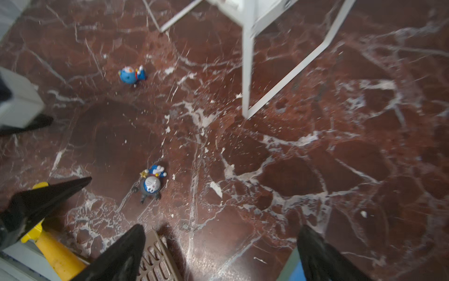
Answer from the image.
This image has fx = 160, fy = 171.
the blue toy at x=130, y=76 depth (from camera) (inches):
12.2
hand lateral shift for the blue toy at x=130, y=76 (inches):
left 6.7
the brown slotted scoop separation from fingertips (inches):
7.7
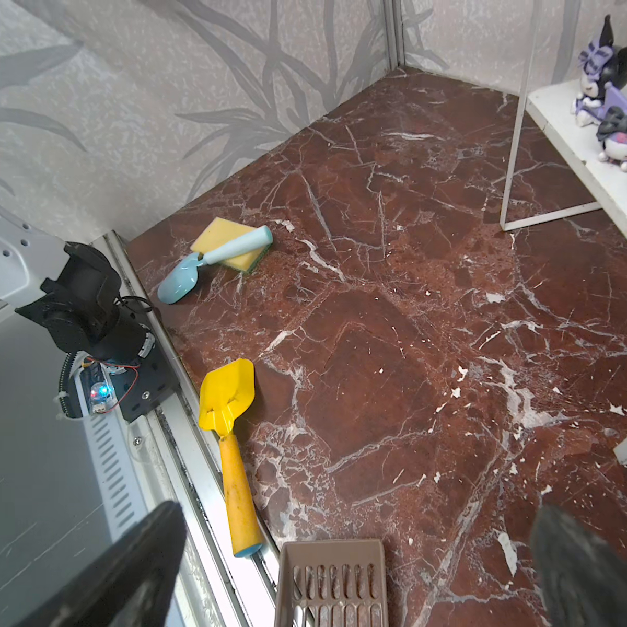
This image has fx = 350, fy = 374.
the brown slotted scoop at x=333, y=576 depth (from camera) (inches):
11.7
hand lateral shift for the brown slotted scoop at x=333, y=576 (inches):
left 0.6
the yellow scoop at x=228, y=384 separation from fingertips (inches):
13.6
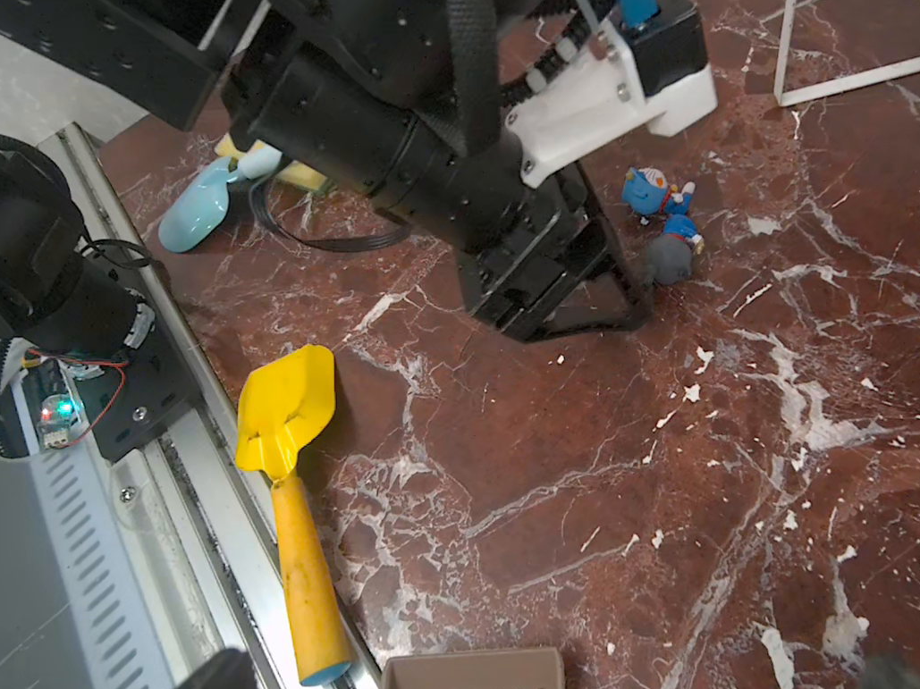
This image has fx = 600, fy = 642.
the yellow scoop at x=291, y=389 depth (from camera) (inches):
15.2
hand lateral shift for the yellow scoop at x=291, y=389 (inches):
left 6.2
